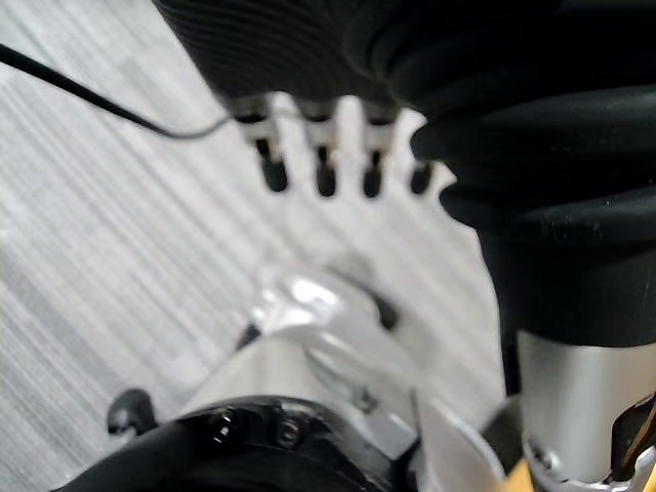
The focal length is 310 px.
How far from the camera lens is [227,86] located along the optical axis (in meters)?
0.092

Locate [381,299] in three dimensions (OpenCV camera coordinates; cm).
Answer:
(8.4, 8.5, 57.6)

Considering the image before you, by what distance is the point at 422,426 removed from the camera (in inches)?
7.92

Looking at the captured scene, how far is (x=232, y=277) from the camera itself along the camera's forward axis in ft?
1.790

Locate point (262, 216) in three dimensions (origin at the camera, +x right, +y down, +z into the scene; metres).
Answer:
(-0.131, -0.066, 0.553)

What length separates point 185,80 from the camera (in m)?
0.559

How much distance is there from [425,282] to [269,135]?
506 millimetres

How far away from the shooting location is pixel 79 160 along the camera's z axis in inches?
20.85

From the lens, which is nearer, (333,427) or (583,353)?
(583,353)

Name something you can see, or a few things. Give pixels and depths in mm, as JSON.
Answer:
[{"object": "grey striped floor", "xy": [93, 227], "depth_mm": 526}]

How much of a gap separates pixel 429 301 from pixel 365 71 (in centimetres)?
56.2

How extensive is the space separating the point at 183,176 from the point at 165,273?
0.169 m

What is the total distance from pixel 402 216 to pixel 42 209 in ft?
2.031

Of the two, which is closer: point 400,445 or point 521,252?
point 521,252

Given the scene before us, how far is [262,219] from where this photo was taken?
55.3cm

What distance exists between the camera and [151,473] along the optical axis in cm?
9.0

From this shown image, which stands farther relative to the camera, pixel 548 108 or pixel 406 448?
pixel 406 448

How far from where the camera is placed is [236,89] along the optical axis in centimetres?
9.3
